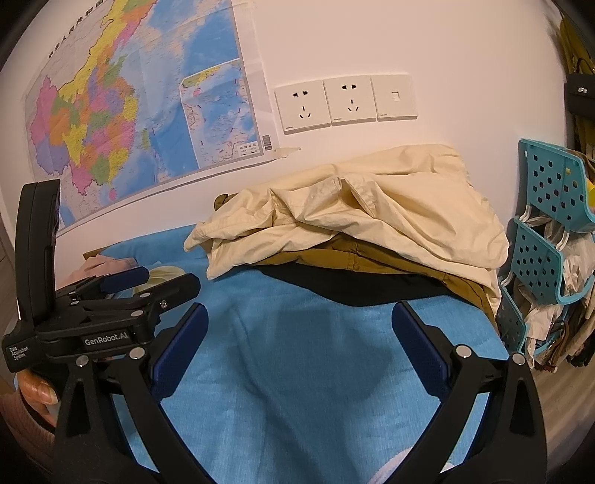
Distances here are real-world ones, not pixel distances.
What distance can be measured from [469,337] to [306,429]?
0.17 m

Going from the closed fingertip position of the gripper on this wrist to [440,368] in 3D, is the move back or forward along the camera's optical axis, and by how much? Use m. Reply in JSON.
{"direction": "back", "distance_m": 0.069}

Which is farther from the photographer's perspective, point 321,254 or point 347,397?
point 321,254

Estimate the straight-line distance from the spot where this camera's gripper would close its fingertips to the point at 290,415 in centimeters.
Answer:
11.5

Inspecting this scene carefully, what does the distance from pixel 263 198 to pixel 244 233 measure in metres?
0.07

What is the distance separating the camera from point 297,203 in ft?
0.85

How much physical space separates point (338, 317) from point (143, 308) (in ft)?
0.64

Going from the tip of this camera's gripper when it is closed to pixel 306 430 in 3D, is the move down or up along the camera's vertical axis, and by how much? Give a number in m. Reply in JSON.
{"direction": "down", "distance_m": 0.117}

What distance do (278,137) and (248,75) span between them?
13.2 centimetres

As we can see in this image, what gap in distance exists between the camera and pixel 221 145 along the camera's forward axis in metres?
0.39

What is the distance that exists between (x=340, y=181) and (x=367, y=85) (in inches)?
9.41

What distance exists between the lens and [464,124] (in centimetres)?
32.1

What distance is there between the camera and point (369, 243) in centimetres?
22.4

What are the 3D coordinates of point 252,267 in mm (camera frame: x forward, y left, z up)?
(343, 70, -36)

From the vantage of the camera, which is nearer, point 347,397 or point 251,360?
point 347,397

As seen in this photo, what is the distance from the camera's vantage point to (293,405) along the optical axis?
0.16m

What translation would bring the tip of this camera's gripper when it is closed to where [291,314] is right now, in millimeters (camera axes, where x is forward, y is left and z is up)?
(128, 9, -45)

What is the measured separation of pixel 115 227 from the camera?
0.51m

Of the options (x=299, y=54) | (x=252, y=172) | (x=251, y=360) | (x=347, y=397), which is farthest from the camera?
(x=252, y=172)

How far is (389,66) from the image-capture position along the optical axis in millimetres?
285

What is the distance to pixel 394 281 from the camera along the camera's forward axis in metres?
0.23

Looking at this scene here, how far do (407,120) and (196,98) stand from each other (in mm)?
394

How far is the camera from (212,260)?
320 mm

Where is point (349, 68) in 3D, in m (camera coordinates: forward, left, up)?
(0.297, -0.087, 0.298)

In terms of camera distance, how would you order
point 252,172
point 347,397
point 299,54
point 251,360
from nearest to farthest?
1. point 347,397
2. point 251,360
3. point 299,54
4. point 252,172

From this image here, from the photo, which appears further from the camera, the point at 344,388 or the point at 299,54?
the point at 299,54

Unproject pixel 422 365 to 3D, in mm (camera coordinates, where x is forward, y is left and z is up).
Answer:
(74, -51, -50)
